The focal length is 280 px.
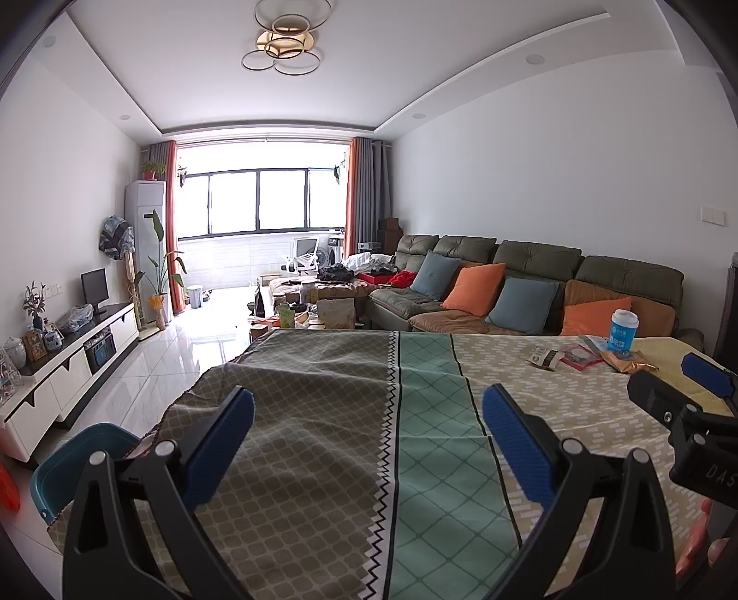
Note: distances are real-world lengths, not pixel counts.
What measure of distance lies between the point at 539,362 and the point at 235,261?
4.79 metres

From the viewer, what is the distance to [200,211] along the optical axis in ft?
13.18

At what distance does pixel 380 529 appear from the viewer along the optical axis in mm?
138

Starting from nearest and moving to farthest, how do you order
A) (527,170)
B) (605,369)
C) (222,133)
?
(605,369)
(527,170)
(222,133)

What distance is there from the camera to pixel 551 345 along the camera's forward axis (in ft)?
1.33

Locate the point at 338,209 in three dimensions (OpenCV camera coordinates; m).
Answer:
(-0.581, -1.777, 4.937)

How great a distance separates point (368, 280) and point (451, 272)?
2.864 feet

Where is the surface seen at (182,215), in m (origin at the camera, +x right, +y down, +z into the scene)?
(-3.192, -1.561, 3.879)

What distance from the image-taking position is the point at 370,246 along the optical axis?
357.0 centimetres

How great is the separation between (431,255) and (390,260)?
807 mm

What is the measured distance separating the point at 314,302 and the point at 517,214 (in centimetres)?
167.1

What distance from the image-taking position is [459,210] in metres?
2.57

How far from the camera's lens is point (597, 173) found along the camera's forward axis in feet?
4.00

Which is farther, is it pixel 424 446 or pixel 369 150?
pixel 369 150

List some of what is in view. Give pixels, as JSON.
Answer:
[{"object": "TV cabinet", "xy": [69, 364]}, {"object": "teal bin", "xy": [78, 466]}]

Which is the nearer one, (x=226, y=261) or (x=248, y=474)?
(x=248, y=474)

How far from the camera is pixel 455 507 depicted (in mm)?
151

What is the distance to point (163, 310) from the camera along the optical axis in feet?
8.41
